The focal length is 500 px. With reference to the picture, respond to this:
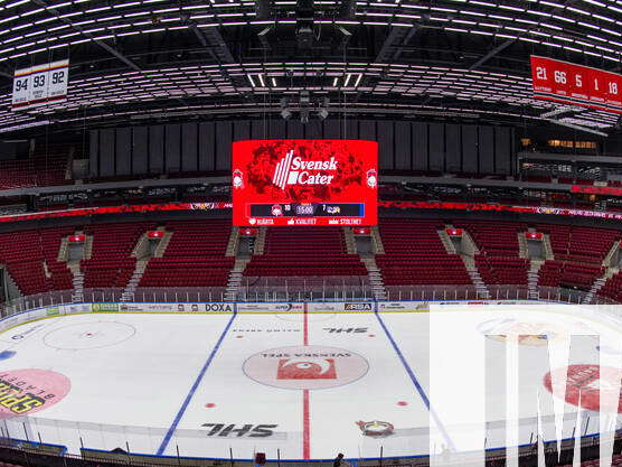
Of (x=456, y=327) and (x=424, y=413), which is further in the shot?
(x=456, y=327)

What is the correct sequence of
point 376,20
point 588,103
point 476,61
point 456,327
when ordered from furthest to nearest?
point 456,327, point 476,61, point 376,20, point 588,103

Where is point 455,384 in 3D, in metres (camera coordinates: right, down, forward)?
(5.68, 5.95, 19.13)

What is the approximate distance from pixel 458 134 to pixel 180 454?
3765 centimetres

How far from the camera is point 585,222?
4118 cm

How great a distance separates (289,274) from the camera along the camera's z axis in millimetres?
35993

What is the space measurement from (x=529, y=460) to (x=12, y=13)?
67.1 feet

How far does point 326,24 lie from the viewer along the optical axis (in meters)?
17.7

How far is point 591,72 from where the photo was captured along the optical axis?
14.9 m

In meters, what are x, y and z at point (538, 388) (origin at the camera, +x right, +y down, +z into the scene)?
(8.65, 5.89, 18.50)

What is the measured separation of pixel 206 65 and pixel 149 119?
1842 cm

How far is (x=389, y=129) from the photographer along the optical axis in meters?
44.0

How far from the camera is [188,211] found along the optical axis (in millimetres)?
42988

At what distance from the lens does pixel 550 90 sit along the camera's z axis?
14.1 metres

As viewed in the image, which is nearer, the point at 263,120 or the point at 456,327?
the point at 456,327

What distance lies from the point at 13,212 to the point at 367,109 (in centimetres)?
2764

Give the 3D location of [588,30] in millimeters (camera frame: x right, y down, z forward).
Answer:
(9584, -6880, 18017)

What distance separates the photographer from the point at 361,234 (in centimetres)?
4105

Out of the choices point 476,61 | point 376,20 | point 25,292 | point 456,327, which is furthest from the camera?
point 25,292

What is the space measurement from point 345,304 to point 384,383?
44.1ft

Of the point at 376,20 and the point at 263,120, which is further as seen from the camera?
the point at 263,120

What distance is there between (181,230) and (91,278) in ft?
28.9

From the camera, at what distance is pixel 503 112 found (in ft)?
115
